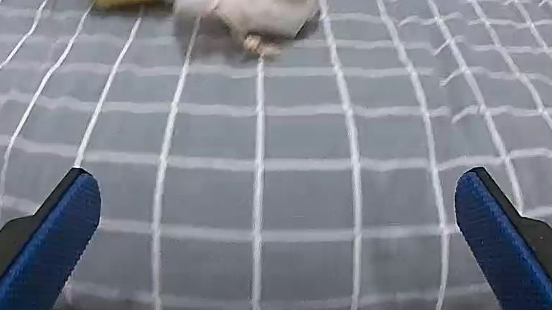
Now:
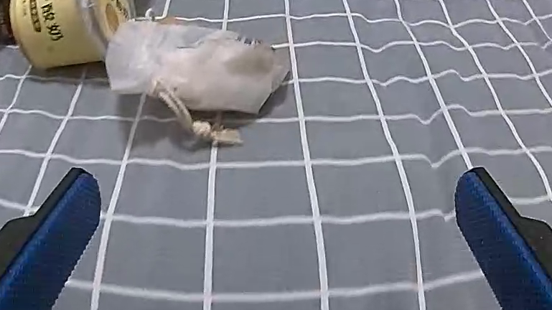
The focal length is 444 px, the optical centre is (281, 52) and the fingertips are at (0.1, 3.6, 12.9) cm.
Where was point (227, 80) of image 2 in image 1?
[271, 6]
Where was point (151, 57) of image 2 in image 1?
out of view
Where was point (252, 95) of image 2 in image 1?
[291, 20]
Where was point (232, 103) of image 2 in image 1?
[275, 26]
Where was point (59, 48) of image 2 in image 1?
out of view
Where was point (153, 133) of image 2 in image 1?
[209, 47]
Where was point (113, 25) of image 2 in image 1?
out of view
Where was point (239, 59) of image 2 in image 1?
out of view
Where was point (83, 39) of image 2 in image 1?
out of view
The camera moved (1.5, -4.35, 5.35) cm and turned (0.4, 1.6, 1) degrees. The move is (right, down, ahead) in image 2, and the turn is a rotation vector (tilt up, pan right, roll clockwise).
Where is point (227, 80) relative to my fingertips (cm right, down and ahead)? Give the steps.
Same point in image 1: (271, 6)
Lens distortion: small
Without the rotation = (271, 6) rotated by (-0.4, -1.6, -1) degrees = (258, 9)
Parallax in y = 9 - 80 = -71 px
Pixels from centre = 9 - 52 = -43 px
Depth = (focal length * move down - pixels from centre * move ahead) / parallax = (444 * (-4.35) - (-43) * 5.35) / (-71) = (-1931.4 - (-230.05)) / (-71) = -1701.35 / (-71) = 24.0 cm
Right of the camera = (x - centre x) * depth / focal length = (227 - 281) * 24.0 / 444 = -2.9 cm
Down from the camera = (y - centre y) * depth / focal length = (80 - 52) * 24.0 / 444 = 1.5 cm
From the fingertips = (right, down, depth) - fingertips = (-2.9, 1.5, 24.0) - (0.1, 3.6, 12.9) = (-3.0, -2.1, 11.1) cm
Between the fingers? no
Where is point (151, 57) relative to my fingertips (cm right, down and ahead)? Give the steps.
Same point in image 1: out of view, so can't triangulate
Depth by eye ~ 25.1 cm
Right of the camera ~ -7.5 cm
Down from the camera ~ 0.2 cm
From the fingertips = (right, down, depth) - fingertips = (-7.5, 0.2, 25.1) - (0.1, 3.6, 12.9) = (-7.6, -3.4, 12.2) cm
Between the fingers? no
